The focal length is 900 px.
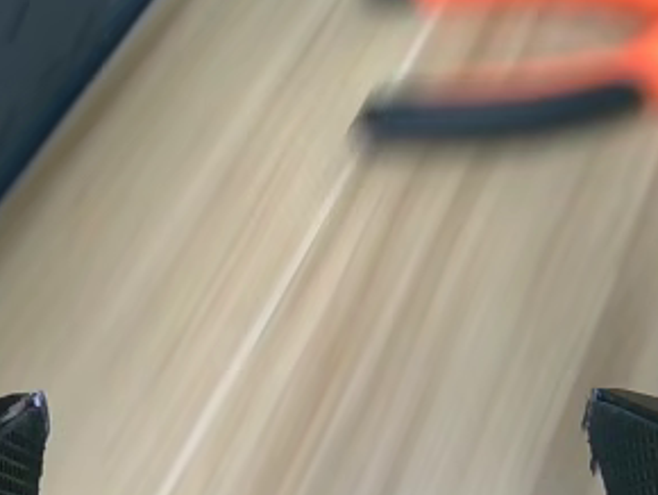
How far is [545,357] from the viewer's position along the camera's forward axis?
0.227 meters

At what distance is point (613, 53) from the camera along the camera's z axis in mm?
267

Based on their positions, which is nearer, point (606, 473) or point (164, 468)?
point (606, 473)

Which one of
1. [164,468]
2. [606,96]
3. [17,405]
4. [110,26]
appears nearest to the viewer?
[17,405]

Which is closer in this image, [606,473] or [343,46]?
[606,473]

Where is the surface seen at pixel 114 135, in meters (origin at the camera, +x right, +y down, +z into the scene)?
(-0.069, -0.036, 0.287)

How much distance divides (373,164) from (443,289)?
48 millimetres

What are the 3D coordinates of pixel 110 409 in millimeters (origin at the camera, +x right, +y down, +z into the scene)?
(-57, 42, 227)

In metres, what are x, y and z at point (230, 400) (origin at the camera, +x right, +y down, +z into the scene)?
(-0.025, 0.039, 0.226)

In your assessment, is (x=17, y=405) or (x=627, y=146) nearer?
(x=17, y=405)

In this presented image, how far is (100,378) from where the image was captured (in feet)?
0.764

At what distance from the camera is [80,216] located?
0.879 feet

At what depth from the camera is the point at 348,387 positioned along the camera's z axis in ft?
0.742

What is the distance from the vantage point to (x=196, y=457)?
21.6 cm

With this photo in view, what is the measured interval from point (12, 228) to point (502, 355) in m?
0.148

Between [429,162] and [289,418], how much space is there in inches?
3.54

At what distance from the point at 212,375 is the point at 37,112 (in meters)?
0.112

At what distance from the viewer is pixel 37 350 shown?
240mm

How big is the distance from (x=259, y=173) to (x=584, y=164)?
3.64 inches

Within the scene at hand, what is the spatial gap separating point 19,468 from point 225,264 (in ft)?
0.543

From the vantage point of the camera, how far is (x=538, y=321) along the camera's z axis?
0.233 metres

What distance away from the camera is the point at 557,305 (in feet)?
0.773

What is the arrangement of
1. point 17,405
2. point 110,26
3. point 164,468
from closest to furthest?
point 17,405, point 164,468, point 110,26
